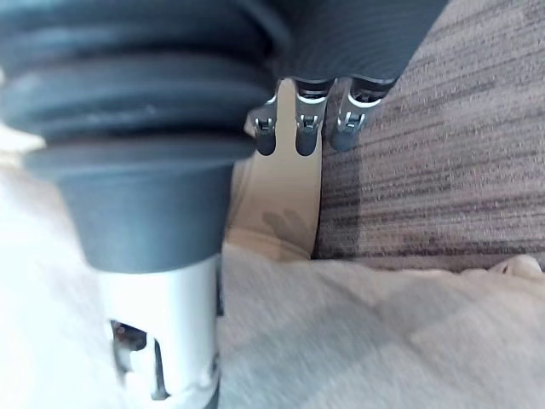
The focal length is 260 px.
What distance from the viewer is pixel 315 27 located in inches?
2.49

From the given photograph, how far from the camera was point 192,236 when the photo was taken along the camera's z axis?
62 mm

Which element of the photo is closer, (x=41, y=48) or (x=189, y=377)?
(x=41, y=48)

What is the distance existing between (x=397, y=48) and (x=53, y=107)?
0.291ft

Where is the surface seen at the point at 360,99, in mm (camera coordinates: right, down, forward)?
(48, -57, 129)

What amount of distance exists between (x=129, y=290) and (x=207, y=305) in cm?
2.1

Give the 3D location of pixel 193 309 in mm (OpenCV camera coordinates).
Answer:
(-19, 26, 69)

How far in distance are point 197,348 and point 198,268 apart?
0.025 metres

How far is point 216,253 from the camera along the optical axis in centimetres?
7.0

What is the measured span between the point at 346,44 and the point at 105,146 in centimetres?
6.6

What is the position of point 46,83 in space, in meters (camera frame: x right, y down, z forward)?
(-0.039, -0.023, 0.046)

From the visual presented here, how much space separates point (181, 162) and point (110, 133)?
0.60 inches

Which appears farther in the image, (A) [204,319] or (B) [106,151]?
(A) [204,319]

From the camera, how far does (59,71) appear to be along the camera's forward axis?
0.045 metres

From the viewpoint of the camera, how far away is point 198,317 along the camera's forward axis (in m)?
0.071

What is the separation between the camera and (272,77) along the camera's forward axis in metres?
0.062

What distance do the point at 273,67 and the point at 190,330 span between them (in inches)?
2.87

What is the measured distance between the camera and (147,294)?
6.4 cm

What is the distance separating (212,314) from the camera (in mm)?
75

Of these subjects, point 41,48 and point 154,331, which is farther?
point 154,331

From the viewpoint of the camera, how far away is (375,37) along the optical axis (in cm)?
7.0
